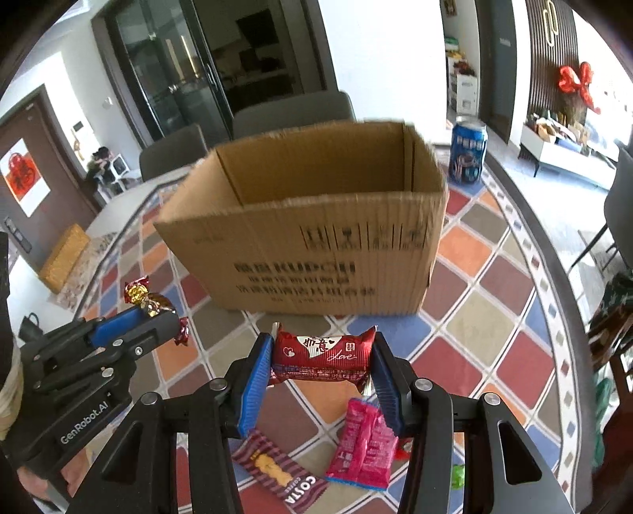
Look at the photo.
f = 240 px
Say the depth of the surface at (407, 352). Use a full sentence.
The camera is separated from the surface at (407, 352) by 0.219 m.
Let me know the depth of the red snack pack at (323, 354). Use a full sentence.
The red snack pack at (323, 354) has a depth from the camera of 0.100 m.
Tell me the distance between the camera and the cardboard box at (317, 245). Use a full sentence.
Seen from the camera, the cardboard box at (317, 245) lies at a depth of 0.166 m.
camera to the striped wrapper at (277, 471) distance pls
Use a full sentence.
Relative to the camera, the striped wrapper at (277, 471) sits at a depth of 0.162 m.
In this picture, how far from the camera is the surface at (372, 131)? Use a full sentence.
The surface at (372, 131) appears at a camera distance of 0.220 m.
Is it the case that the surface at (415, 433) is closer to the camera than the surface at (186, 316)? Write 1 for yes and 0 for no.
1
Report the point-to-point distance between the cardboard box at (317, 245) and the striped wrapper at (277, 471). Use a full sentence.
The real-world distance between the cardboard box at (317, 245) and the striped wrapper at (277, 471) is approximately 0.199 m.
